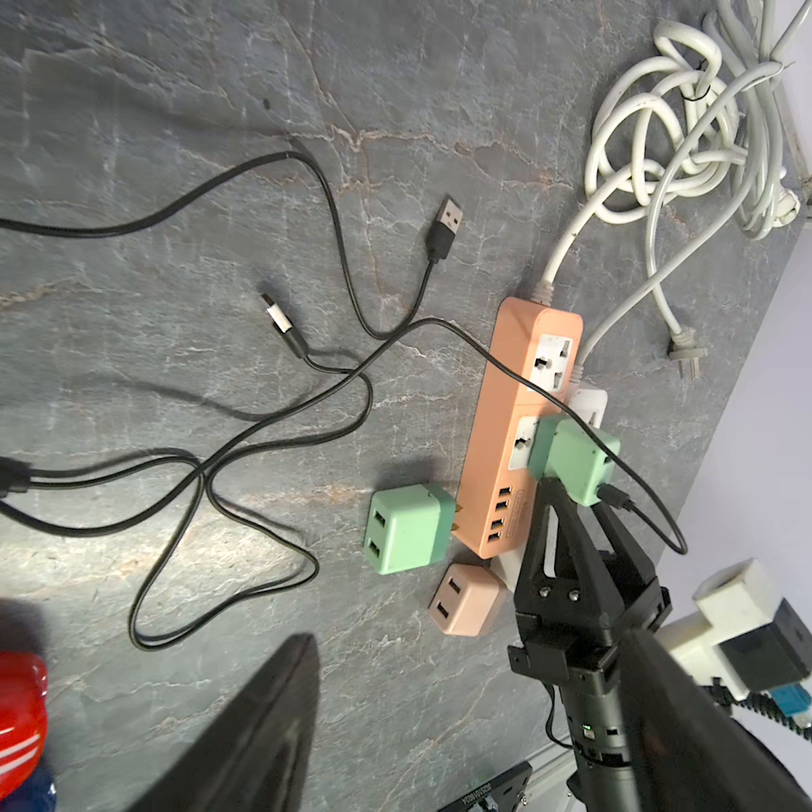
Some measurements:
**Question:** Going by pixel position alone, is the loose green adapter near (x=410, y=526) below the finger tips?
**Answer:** no

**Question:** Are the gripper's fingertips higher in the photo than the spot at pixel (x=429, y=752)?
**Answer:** yes

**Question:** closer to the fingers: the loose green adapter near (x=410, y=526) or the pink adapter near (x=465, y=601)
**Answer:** loose green adapter

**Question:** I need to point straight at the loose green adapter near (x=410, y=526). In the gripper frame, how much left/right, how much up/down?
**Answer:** left: 28 mm, down: 87 mm

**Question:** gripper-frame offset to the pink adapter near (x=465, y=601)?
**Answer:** right: 4 mm, down: 171 mm, forward: 161 mm

